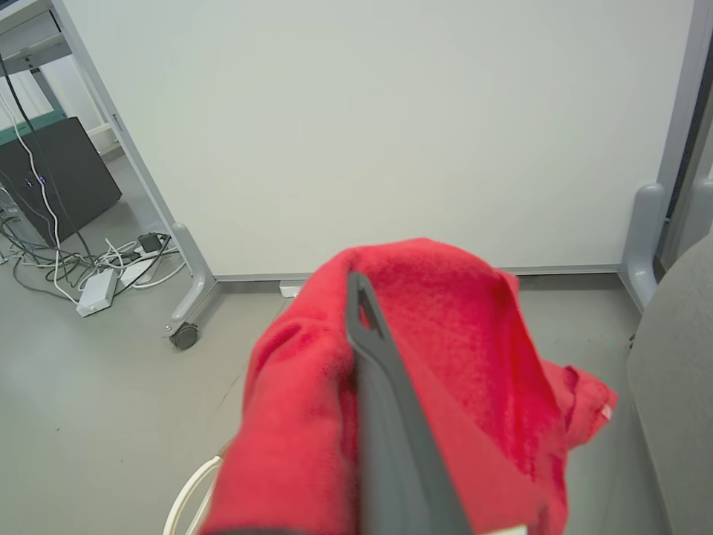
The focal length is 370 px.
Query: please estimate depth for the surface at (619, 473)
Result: 19.1 inches.
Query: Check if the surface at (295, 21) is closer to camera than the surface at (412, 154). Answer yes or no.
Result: Yes.
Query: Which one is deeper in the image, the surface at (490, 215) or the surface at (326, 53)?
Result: The surface at (490, 215).
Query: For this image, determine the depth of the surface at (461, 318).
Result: 4.9 inches.
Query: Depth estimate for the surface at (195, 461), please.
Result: 24.4 inches.
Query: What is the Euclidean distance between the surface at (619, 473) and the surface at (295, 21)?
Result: 31.6 inches.
